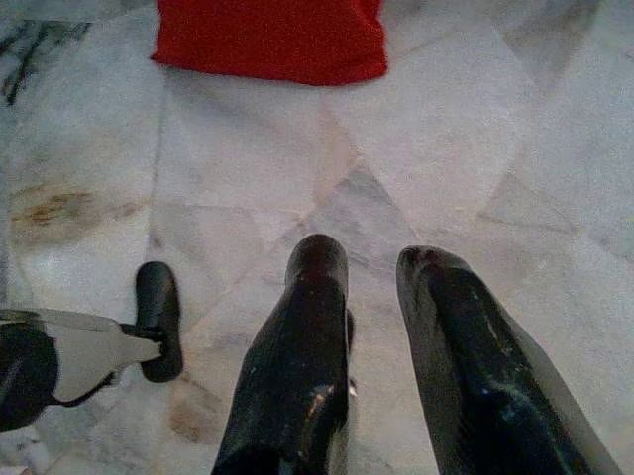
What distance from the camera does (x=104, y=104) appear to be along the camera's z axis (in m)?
0.683

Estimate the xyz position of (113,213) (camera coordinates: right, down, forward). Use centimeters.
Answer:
(-34.5, -3.1, 67.5)

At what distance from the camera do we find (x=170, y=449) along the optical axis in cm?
64.8

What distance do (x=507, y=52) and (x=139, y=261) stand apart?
69.1 centimetres

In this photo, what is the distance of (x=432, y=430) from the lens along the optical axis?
0.078m

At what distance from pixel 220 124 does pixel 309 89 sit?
0.520 feet

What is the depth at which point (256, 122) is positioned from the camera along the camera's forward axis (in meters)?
0.660

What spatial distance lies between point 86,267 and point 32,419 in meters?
0.378

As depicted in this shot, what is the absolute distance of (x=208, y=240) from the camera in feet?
2.167

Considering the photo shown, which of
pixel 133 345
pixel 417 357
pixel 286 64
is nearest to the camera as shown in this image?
pixel 417 357

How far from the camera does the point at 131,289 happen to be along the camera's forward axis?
66.9cm

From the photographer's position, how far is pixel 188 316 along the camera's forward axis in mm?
662

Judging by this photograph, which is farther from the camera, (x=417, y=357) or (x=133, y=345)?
(x=133, y=345)

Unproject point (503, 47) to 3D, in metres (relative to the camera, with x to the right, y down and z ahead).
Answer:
(0.298, -0.294, 0.638)

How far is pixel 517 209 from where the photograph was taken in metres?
0.626

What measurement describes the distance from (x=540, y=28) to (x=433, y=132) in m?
0.237

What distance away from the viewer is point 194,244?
66.2cm

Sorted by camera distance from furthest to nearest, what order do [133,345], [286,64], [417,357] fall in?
[286,64]
[133,345]
[417,357]

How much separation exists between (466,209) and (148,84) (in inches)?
22.31

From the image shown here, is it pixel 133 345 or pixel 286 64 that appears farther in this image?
pixel 286 64

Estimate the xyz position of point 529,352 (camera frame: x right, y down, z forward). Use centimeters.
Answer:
(3.3, 1.9, 6.2)

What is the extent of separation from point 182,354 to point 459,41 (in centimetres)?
66.9
